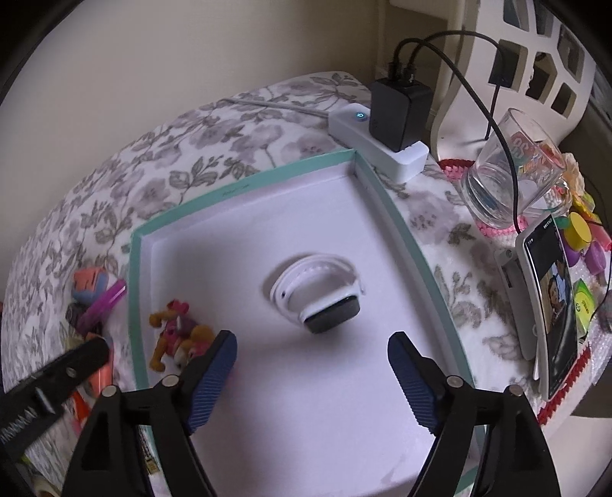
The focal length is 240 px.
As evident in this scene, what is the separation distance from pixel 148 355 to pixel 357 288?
177 millimetres

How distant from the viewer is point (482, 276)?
0.169m

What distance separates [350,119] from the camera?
0.219 metres

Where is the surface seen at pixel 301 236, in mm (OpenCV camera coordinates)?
(-7, -27, 196)

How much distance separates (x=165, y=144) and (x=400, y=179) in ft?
1.155

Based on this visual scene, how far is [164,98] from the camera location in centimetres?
28.9

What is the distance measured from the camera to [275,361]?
0.522 feet

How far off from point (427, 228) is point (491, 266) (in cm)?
7.5

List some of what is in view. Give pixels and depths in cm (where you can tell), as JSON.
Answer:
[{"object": "black charger", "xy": [394, 126], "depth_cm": 16.9}, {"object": "teal-rimmed white tray", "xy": [244, 187], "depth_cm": 19.8}, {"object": "glass", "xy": [491, 179]}, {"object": "phone", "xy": [551, 310]}, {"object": "white smartwatch", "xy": [317, 294]}]

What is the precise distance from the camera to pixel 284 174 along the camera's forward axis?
199 mm

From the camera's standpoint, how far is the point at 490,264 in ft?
0.567

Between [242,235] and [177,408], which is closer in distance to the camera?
[177,408]

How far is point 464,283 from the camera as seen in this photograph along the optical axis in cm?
16.9

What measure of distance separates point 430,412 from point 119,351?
0.862 feet

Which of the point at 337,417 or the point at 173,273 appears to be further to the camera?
the point at 173,273

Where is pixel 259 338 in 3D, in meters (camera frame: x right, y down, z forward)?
(-0.037, 0.051, 0.167)

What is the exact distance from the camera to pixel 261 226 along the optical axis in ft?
0.666

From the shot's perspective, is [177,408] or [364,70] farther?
[364,70]
